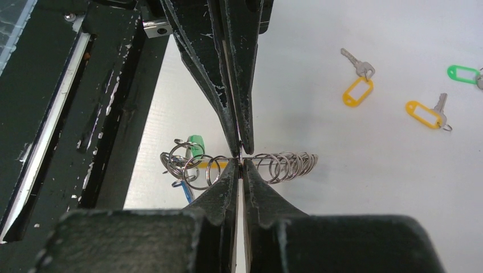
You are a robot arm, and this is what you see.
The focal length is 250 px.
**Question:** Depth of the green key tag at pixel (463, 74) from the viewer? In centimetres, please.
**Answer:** approx. 33.7 centimetres

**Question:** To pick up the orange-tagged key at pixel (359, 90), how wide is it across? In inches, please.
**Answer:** approx. 0.9 inches

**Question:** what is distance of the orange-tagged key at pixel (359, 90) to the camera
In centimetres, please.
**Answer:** approx. 31.0 centimetres

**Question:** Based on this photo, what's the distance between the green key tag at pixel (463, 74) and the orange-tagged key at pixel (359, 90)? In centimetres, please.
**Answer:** approx. 16.3 centimetres

